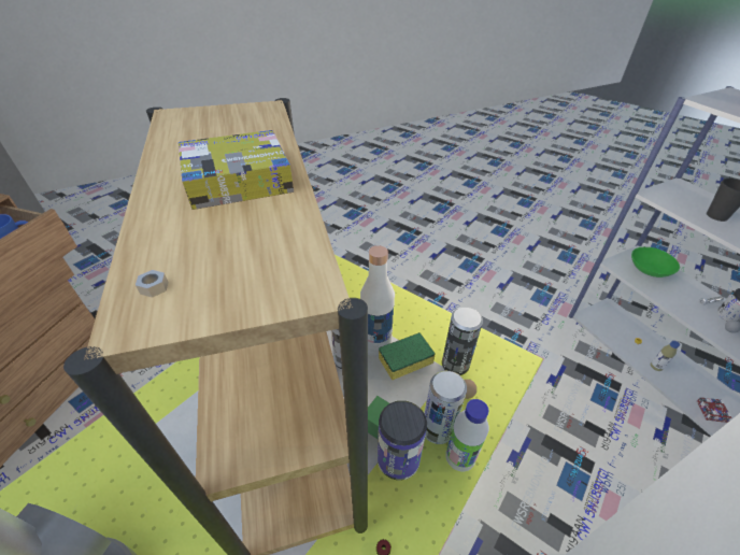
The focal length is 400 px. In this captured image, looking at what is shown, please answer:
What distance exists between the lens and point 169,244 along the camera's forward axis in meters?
0.310

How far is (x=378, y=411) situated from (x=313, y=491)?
0.147 meters

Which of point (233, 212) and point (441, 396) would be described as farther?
point (441, 396)

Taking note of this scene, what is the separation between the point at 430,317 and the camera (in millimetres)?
846

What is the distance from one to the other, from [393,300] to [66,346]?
4.464 ft

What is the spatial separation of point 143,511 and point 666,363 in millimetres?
1769

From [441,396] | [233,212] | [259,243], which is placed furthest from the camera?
[441,396]

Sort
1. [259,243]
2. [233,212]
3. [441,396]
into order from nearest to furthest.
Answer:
[259,243] → [233,212] → [441,396]

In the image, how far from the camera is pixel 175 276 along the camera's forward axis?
0.283 metres

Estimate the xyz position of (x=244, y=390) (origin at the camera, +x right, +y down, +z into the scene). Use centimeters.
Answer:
(-14.0, 12.9, 45.4)

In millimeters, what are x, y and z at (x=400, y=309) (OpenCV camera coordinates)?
(67, 70, 864)

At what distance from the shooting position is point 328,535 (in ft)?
1.770

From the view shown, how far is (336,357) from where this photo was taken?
72.8cm

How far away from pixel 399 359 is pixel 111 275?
521 millimetres

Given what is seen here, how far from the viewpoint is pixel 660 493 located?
28.24 inches

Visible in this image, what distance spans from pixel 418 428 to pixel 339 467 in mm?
152

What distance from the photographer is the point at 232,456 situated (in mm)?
398

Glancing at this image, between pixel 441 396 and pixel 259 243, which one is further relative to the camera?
pixel 441 396

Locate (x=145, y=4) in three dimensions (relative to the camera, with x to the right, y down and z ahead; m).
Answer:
(-1.213, -1.473, 2.295)

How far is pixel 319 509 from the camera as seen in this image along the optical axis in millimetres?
551

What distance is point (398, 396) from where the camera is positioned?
2.310 feet

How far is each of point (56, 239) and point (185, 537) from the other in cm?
102.4
